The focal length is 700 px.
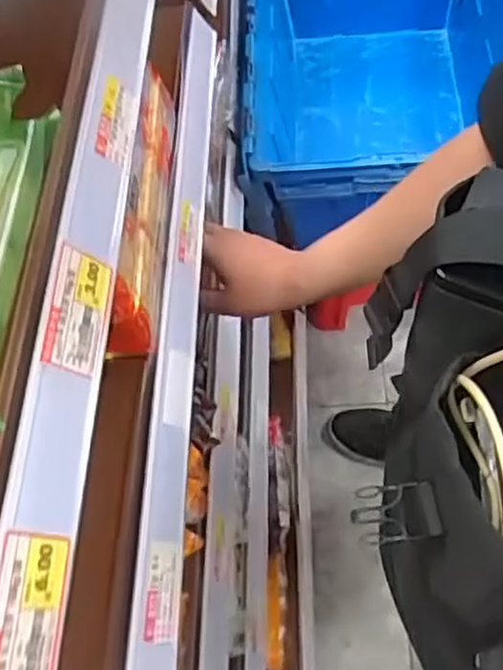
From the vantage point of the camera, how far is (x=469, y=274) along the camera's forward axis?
0.291 metres

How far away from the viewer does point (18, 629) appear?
33.4cm

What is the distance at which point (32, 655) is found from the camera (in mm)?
337

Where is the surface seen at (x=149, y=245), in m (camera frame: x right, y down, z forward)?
(-0.083, -0.075, 0.584)

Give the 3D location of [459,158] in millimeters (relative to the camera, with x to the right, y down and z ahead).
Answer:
(167, -142, 534)

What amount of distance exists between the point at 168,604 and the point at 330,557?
40.16 inches

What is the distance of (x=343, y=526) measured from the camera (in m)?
1.504

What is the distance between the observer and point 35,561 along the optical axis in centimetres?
34.6

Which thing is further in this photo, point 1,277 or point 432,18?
point 432,18

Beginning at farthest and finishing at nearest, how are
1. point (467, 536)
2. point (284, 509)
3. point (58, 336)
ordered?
point (284, 509)
point (58, 336)
point (467, 536)

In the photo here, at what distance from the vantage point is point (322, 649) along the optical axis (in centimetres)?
141.1

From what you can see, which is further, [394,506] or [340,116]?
[340,116]

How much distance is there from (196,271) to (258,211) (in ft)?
1.307

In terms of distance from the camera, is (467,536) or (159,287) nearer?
(467,536)

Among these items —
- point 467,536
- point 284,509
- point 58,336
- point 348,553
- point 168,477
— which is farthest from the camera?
point 348,553

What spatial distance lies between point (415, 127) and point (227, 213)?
54.0 centimetres

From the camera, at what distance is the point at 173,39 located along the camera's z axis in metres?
0.788

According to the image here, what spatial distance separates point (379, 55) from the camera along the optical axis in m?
1.374

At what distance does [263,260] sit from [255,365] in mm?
465

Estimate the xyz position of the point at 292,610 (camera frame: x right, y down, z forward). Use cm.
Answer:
(7.6, 46.4, 126.9)

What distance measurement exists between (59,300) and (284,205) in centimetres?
65.2

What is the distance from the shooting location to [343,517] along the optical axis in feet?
4.987

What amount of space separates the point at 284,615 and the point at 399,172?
77.0 cm
